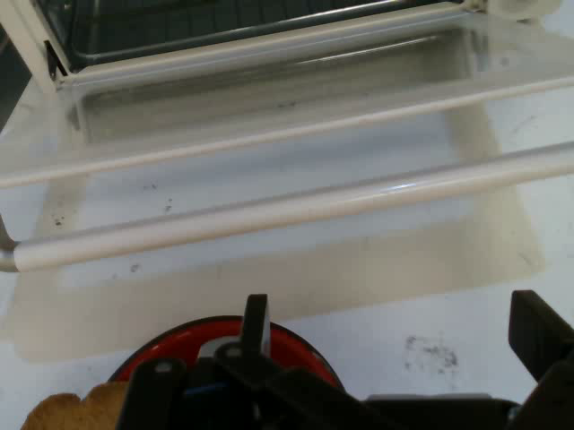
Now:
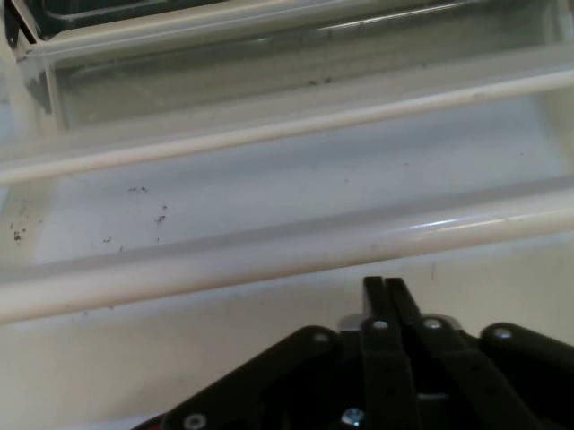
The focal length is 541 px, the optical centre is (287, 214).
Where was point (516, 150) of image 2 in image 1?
[429, 155]
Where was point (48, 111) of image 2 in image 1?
[77, 128]
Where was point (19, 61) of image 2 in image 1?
[57, 90]
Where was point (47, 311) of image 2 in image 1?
[112, 251]
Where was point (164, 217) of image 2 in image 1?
[170, 206]
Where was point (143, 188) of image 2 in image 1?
[153, 186]
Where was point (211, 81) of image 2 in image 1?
[203, 104]
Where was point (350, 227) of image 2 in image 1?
[295, 198]
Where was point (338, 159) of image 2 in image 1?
[300, 163]
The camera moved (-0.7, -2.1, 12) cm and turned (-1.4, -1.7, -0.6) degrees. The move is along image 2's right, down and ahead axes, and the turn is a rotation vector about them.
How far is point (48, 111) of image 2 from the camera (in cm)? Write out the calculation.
Same point in image 1: (77, 128)
Lens distortion: small
Corrected for the turn = (77, 128) rotated by (1.4, 1.7, 0.6) degrees = (95, 113)
Parallax in x = 95 - 48 = 47 px
Pixels from centre = 95 - 287 = -192 px
Depth = (focal length * move right - pixels from centre * move ahead) / parallax = (541 * (-0.7) - (-192) * 12) / 47 = (-378.7 - (-2304)) / 47 = 1925.3 / 47 = 41.0 cm
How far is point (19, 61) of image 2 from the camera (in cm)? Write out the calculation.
Same point in image 1: (57, 90)
Lens distortion: small
Corrected for the turn = (57, 90) rotated by (1.4, 1.7, 0.6) degrees = (76, 75)
Parallax in x = 76 - 19 = 57 px
Pixels from centre = 76 - 287 = -211 px
Depth = (focal length * move right - pixels from centre * move ahead) / parallax = (541 * (-0.7) - (-211) * 12) / 57 = (-378.7 - (-2532)) / 57 = 2153.3 / 57 = 37.8 cm
